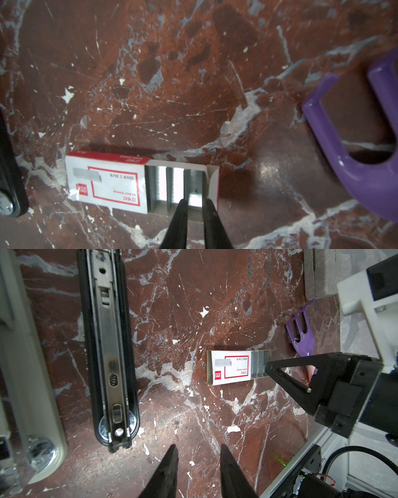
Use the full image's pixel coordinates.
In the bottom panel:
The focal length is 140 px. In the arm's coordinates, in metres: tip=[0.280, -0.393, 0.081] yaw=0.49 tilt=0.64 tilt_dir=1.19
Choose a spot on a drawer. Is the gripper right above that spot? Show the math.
Drawer: pixel (259, 365)
Where the gripper would land: (165, 418)
Gap right in the image ≈ 0.141 m
Gap up in the image ≈ 0.053 m
Image right, in the arm's axes = (cos(yaw), sin(yaw)) = (cos(0.49), sin(0.49)) = (0.882, 0.471)
Image up, in the arm's axes = (-sin(yaw), cos(yaw)) = (-0.471, 0.882)
Move = gap right × image right + gap up × image up = 0.141 × (0.882, 0.471) + 0.053 × (-0.471, 0.882) = (0.099, 0.113) m
New position = tip + move = (0.280, -0.393) + (0.099, 0.113) = (0.379, -0.280) m
Distance to move = √(0.099² + 0.113²) = 0.150 m
Lined up (within 0.02 m)? 0.150 ≥ 0.02, so no
